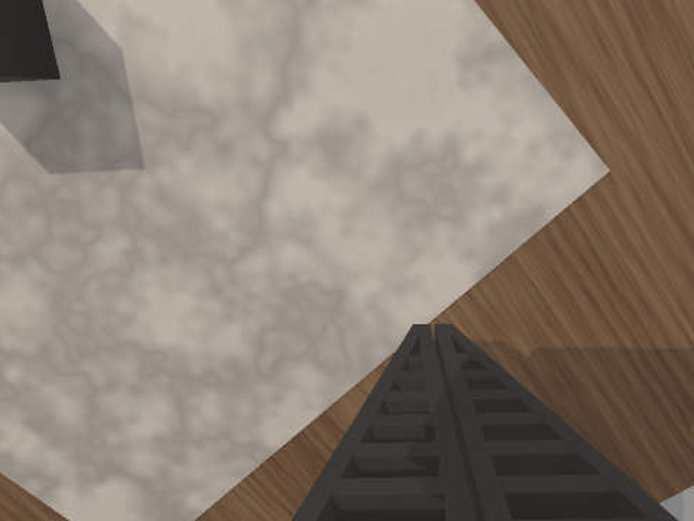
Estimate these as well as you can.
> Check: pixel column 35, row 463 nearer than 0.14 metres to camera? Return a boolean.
False
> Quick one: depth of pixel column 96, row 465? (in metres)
0.210 metres from the camera.
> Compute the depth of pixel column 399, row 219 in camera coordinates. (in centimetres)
17.1 centimetres or so.
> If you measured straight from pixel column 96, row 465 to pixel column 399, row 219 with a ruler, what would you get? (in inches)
roughly 6.1 inches
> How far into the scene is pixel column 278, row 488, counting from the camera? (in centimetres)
Looks like 21.0 centimetres.
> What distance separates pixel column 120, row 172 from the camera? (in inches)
The camera is 6.8 inches from pixel column 120, row 172.
